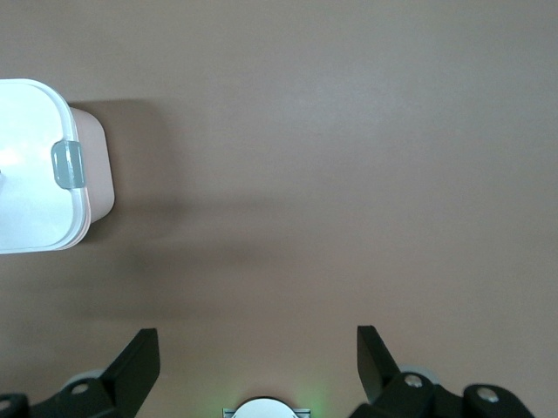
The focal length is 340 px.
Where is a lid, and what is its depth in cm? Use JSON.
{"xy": [45, 209], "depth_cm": 47.8}
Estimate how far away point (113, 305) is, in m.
0.673
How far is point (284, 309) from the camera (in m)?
0.667
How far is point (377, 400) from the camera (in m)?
0.096
